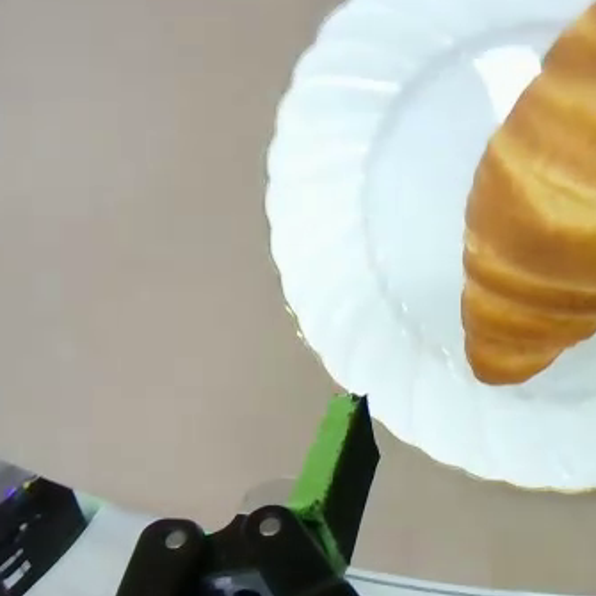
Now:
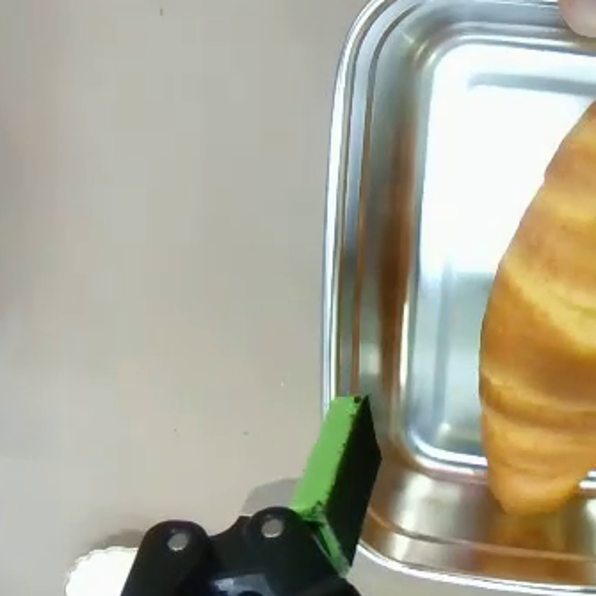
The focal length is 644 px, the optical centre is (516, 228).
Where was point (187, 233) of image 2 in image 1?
out of view
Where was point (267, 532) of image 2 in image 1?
on the gripper
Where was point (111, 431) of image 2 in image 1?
out of view
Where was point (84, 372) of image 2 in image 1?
out of view
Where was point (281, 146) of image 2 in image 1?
out of view
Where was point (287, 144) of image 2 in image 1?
out of view
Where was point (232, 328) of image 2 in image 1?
out of view
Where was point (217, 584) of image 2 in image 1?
on the gripper
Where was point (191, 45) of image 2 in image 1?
out of view
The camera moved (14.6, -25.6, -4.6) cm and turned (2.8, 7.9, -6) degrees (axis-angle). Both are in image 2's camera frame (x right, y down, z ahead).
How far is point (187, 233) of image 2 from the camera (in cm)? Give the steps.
In image 1: out of view, so can't triangulate
Estimated depth ≈ 22.7 cm
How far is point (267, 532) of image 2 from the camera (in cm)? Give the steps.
In image 1: it moves with the camera, so can't triangulate
Estimated depth ≈ 10.4 cm
